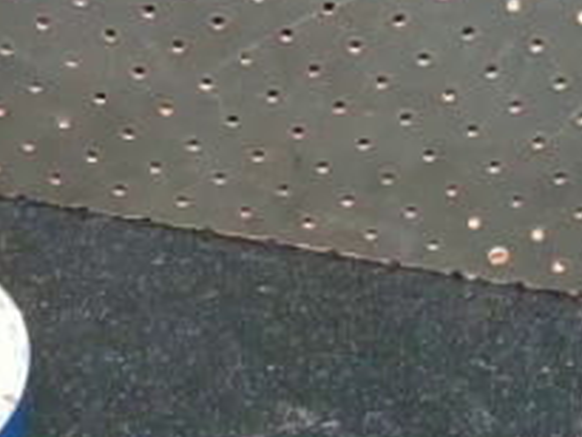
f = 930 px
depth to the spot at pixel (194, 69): 34.5 cm
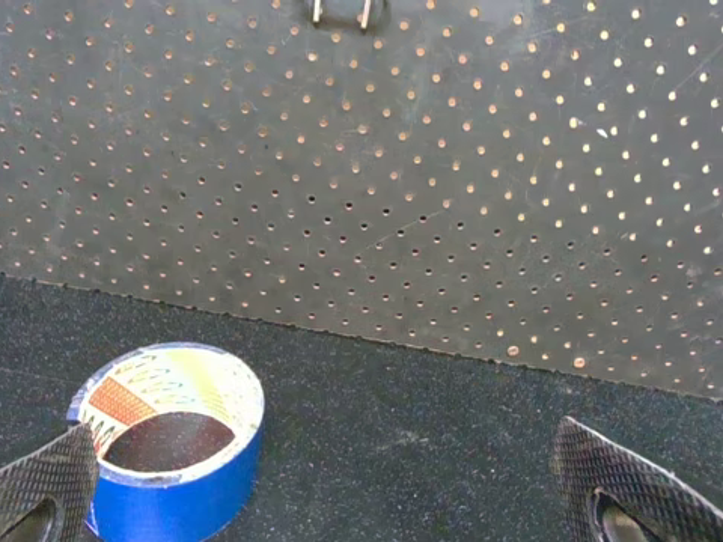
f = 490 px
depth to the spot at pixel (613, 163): 31.6 cm
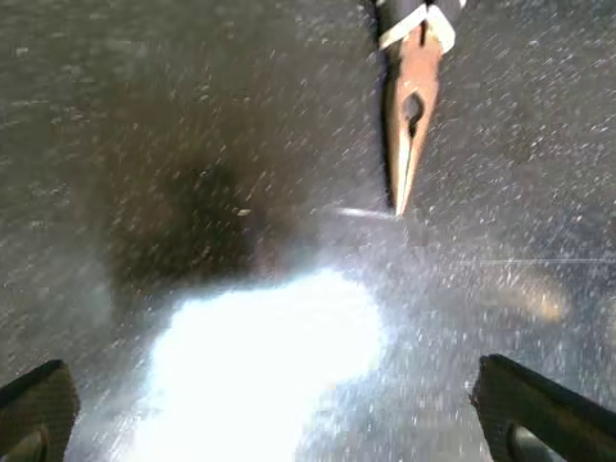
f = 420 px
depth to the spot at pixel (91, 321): 16.2 cm
